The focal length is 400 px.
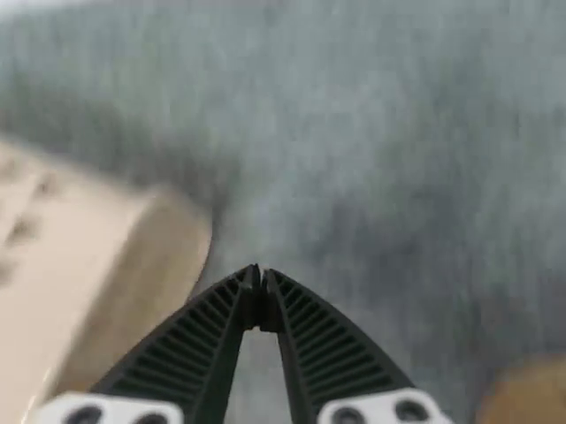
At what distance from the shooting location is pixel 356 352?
94mm

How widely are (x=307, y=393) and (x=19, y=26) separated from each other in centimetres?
30.1

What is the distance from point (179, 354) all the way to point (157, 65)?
198mm

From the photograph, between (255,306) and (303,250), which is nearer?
(255,306)

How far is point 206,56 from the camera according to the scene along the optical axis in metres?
0.238

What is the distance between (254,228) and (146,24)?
14.9 centimetres

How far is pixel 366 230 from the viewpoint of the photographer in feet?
0.653

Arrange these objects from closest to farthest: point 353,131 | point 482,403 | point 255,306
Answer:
point 255,306 → point 482,403 → point 353,131

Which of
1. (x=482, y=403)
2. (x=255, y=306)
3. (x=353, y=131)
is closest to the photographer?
(x=255, y=306)

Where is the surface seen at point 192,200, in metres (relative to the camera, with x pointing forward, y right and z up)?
(0.218, -0.047, 0.004)

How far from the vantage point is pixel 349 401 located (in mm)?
76

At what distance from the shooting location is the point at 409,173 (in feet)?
0.664

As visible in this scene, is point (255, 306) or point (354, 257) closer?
point (255, 306)

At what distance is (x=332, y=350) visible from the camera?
95 millimetres

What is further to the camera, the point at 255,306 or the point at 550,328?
the point at 550,328

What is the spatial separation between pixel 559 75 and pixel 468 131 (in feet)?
0.173

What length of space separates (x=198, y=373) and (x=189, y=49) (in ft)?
0.672

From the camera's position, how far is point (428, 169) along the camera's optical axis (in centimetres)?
20.1

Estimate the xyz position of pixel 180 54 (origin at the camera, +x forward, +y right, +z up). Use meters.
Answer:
(0.242, -0.059, 0.092)

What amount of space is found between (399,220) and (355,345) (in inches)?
4.55

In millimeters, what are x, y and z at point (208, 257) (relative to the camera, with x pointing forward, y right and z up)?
(209, -37, -26)

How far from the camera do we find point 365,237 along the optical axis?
19.9 cm

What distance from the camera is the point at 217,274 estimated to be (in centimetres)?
20.6
